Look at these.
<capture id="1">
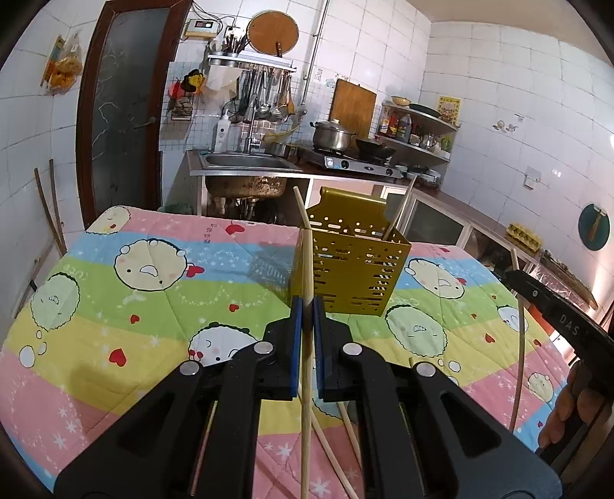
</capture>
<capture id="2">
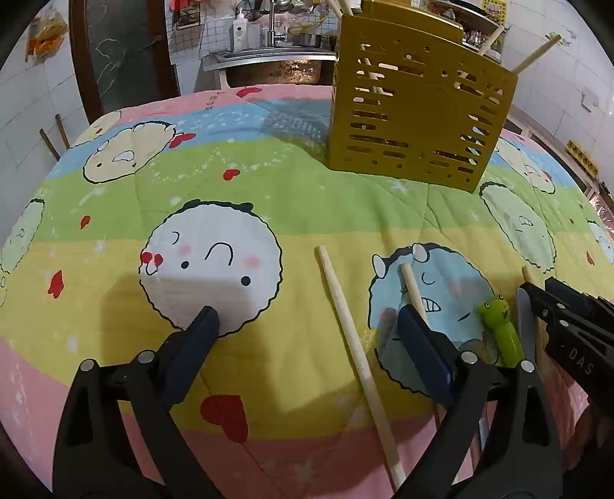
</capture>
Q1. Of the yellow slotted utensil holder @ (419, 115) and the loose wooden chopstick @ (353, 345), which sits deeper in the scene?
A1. The yellow slotted utensil holder

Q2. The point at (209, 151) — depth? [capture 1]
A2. About 131.8 cm

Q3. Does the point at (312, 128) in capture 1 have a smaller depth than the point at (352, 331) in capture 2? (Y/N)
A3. N

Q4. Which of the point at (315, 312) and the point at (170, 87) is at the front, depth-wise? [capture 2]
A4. The point at (315, 312)

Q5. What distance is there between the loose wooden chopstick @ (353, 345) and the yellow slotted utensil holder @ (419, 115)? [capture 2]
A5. About 16.5 cm

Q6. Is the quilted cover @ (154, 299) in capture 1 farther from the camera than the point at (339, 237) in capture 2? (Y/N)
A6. Y

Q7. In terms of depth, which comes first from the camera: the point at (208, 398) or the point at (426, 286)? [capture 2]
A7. The point at (208, 398)

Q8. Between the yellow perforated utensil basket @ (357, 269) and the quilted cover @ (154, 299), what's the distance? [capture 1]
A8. About 29.0 cm

